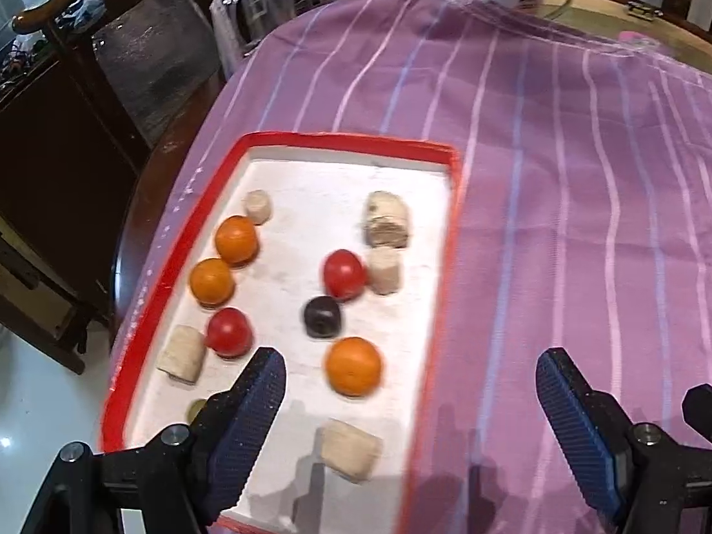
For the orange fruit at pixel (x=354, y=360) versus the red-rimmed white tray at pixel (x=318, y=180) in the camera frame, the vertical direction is down.
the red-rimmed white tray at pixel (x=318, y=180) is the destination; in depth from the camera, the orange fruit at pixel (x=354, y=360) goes farther
